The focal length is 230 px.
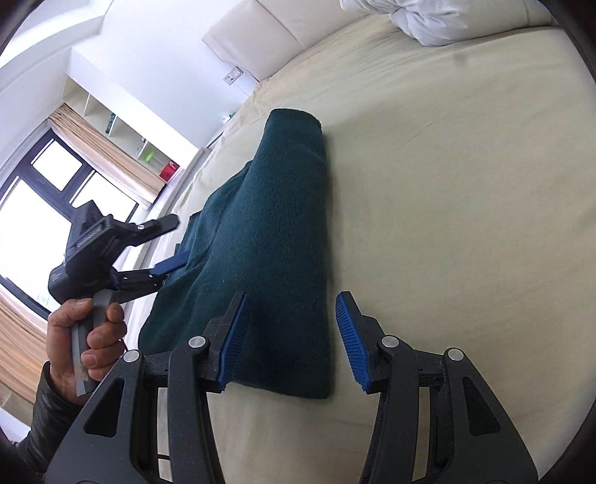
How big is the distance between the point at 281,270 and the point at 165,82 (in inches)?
83.88

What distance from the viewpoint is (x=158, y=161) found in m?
1.999

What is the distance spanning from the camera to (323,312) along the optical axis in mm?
144

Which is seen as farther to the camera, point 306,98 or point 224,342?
point 306,98

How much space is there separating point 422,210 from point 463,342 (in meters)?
0.092

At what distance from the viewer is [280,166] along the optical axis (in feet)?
0.650

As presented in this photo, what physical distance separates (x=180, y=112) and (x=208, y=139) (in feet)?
1.190

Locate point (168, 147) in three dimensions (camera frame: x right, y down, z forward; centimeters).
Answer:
(-112.4, -82.8, 175.2)

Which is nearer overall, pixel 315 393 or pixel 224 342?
pixel 224 342

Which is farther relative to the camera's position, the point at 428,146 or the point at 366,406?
the point at 428,146

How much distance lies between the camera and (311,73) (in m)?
0.615

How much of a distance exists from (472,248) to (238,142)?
2.094ft

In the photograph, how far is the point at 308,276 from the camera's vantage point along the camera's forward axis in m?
0.152

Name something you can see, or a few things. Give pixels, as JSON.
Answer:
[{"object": "window", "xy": [56, 194]}]

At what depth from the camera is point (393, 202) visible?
163 millimetres

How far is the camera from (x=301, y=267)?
154 mm

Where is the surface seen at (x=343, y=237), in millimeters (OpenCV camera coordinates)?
(40, -1, 178)

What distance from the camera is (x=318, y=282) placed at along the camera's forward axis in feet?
0.501
